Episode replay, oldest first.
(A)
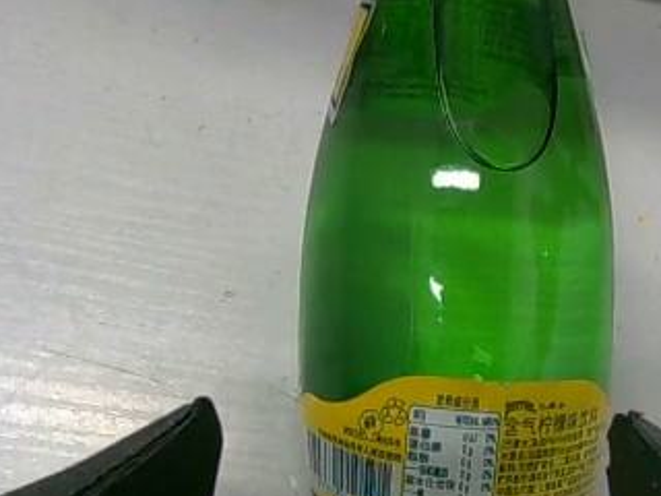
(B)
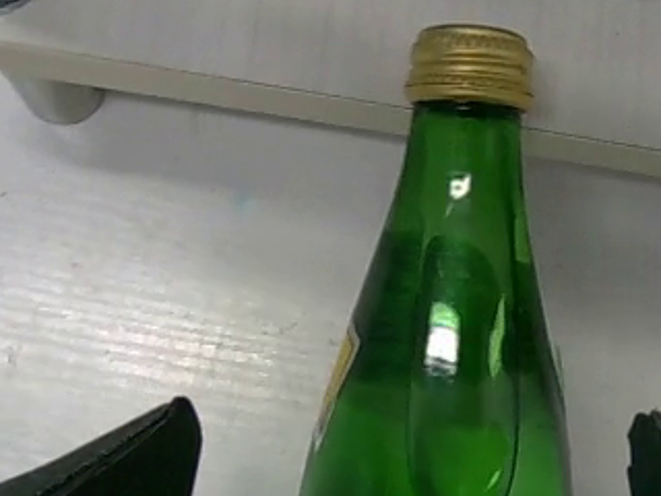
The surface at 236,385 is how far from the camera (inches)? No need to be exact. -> 10
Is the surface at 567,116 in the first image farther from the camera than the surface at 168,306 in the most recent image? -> No
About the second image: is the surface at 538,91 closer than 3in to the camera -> No
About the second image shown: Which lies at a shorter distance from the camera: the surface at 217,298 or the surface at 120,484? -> surface at 120,484
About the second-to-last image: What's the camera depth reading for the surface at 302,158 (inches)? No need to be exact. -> 9
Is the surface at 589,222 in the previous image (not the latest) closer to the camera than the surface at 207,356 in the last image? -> Yes
